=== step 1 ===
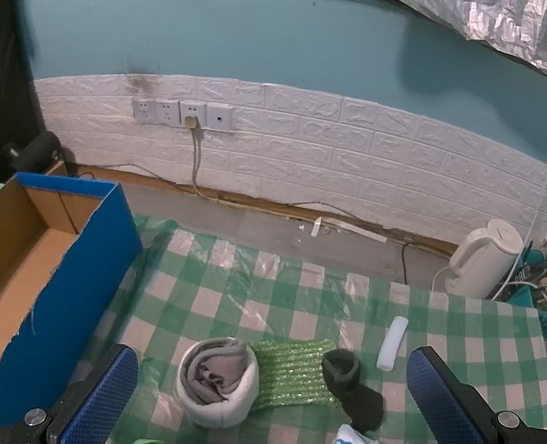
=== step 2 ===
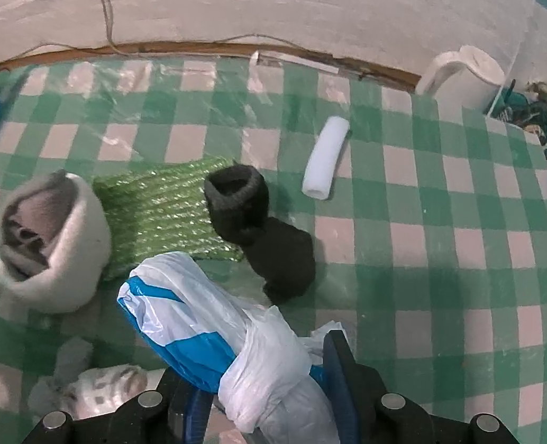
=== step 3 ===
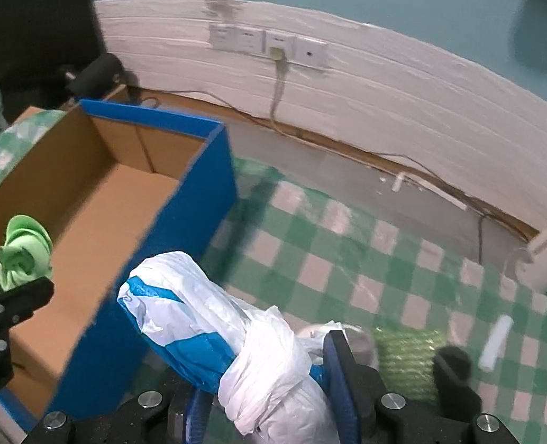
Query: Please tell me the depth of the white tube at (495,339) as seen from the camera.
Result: 0.287 m.
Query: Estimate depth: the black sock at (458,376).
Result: 0.237 m.
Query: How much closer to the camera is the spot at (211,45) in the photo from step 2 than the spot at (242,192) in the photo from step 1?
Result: 0.263 m.
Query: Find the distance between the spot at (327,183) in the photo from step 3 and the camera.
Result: 0.890 m.
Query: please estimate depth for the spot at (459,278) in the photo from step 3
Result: 0.325 m.
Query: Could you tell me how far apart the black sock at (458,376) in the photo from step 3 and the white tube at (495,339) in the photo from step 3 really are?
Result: 0.096 m.
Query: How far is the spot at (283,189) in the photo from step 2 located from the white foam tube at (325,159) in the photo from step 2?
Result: 0.040 m.
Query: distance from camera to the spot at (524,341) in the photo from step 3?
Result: 0.291 m.
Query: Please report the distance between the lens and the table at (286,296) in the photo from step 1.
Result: 0.388 m.
